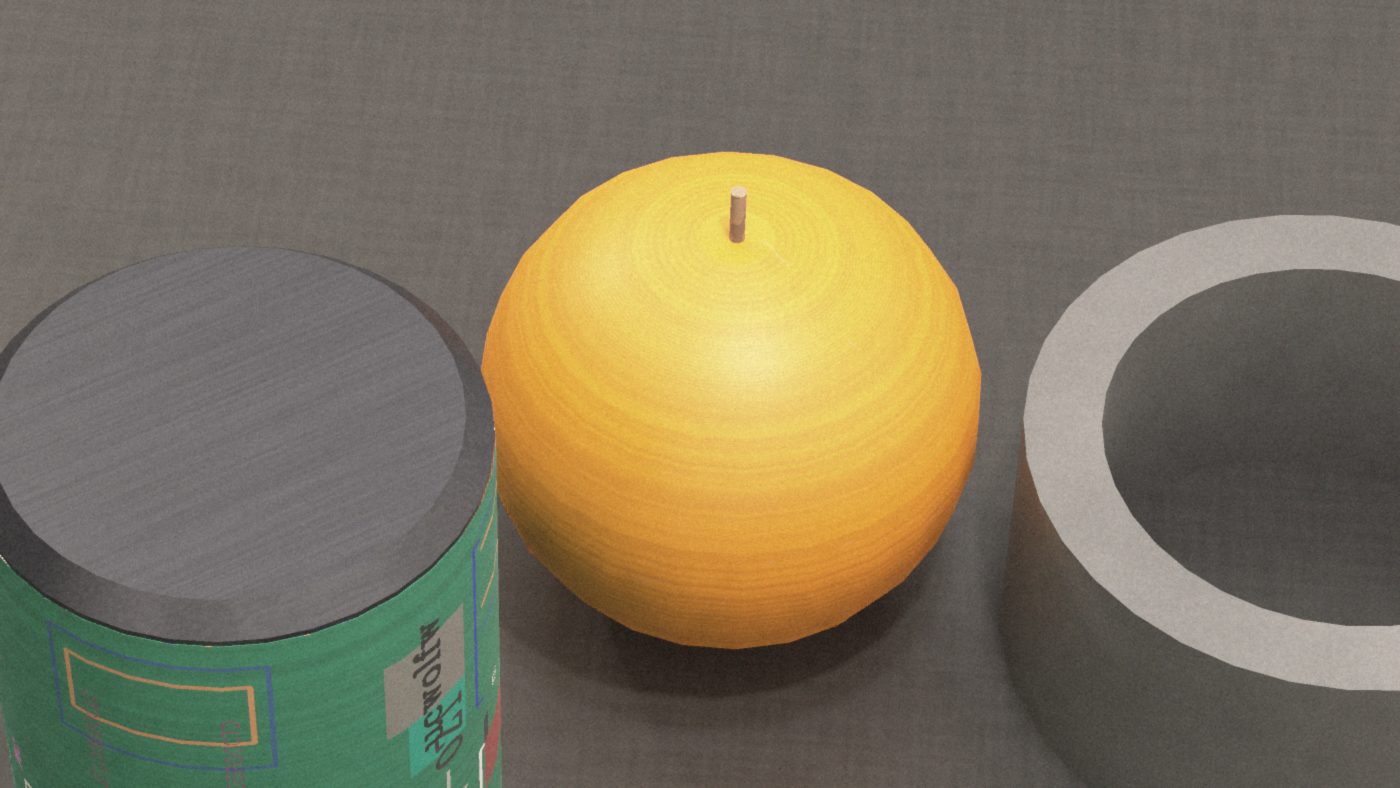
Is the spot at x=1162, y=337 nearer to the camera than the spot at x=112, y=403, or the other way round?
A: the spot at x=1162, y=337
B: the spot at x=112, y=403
B: the spot at x=112, y=403
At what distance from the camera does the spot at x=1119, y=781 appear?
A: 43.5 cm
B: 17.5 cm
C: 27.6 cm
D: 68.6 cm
D: 68.6 cm
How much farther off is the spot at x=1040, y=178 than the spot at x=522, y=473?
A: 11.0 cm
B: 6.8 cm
A: 11.0 cm
